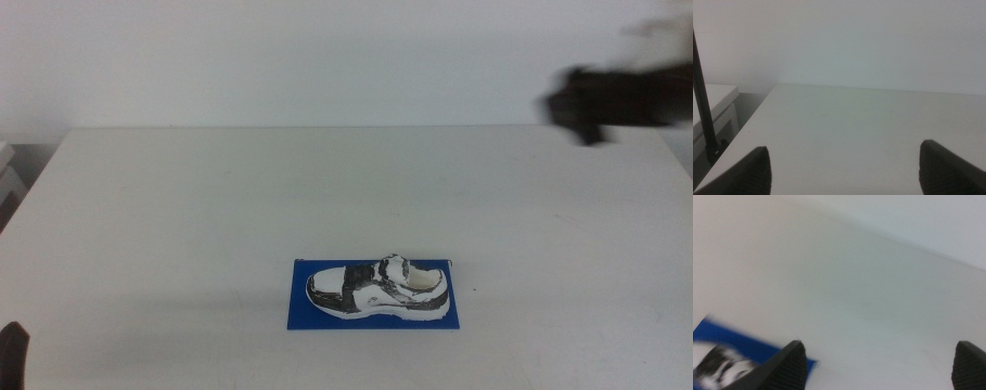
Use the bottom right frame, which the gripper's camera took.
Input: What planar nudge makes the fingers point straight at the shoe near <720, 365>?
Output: 8.0 in left, 5.3 in down
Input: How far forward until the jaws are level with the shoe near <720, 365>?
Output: 6.9 in
